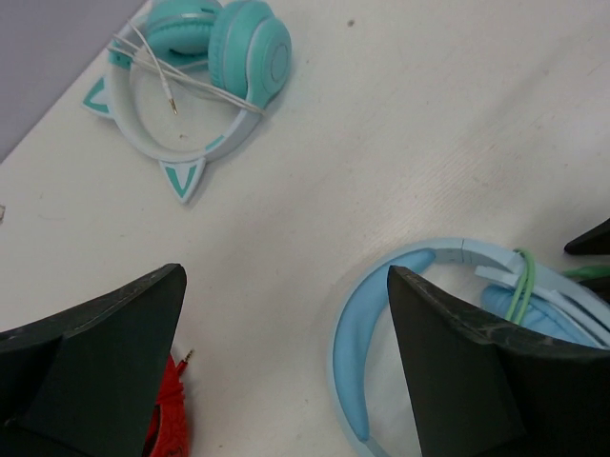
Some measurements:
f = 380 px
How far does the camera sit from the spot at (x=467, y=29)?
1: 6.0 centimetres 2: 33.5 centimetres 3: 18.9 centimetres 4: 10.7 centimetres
2

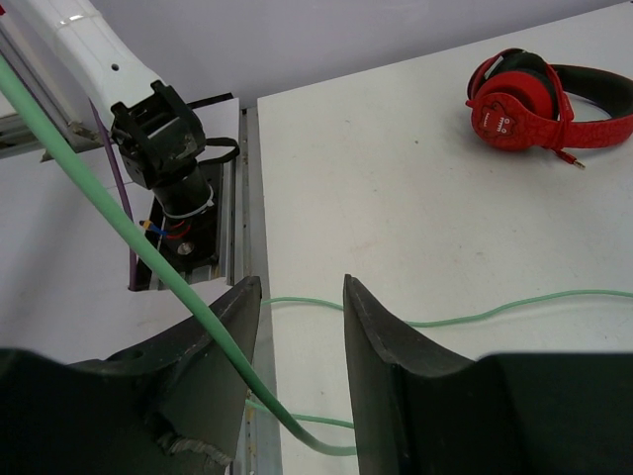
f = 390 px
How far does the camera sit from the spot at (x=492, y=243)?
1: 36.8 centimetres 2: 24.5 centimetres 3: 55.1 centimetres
1

